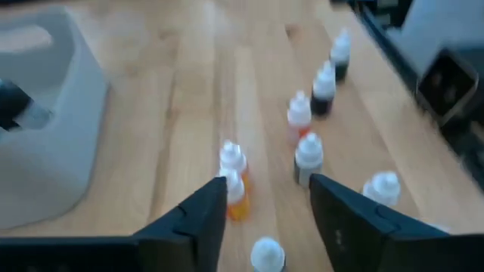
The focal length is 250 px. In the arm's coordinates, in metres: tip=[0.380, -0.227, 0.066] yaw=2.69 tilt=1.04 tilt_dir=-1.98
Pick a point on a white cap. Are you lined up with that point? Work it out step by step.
White cap: pixel (266, 253)
Where the gripper would land if it went straight down: (266, 236)
Error right in the picture ~ -0.001 m
Error up in the picture ~ -0.023 m
Picture right, in the arm's axes = (cos(yaw), sin(yaw)) = (cos(2.69), sin(2.69)) = (-0.900, 0.436)
Picture up, in the arm's axes = (-sin(yaw), cos(yaw)) = (-0.436, -0.900)
Move = error right * picture right + error up * picture up = -0.001 * (-0.900, 0.436) + (-0.023) * (-0.436, -0.900) = (0.011, 0.020) m
Goal = tip + move = (0.380, -0.227) + (0.011, 0.020) = (0.391, -0.207) m
Distance to move = sqrt(0.011**2 + 0.020**2) = 0.023 m
Lined up (within 0.02 m)? 0.023 >= 0.02, so no
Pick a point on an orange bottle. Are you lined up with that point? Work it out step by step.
Orange bottle: pixel (235, 194)
Where the gripper would land if it went straight down: (266, 236)
Error right in the picture ~ -0.018 m
Error up in the picture ~ 0.015 m
Picture right, in the arm's axes = (cos(yaw), sin(yaw)) = (cos(2.69), sin(2.69)) = (-0.900, 0.436)
Picture up, in the arm's axes = (-sin(yaw), cos(yaw)) = (-0.436, -0.900)
Move = error right * picture right + error up * picture up = -0.018 * (-0.900, 0.436) + 0.015 * (-0.436, -0.900) = (0.010, -0.021) m
Goal = tip + move = (0.380, -0.227) + (0.010, -0.021) = (0.390, -0.248) m
Distance to move = sqrt(0.010**2 + (-0.021)**2) = 0.023 m
Lined up (within 0.02 m)? 0.023 >= 0.02, so no
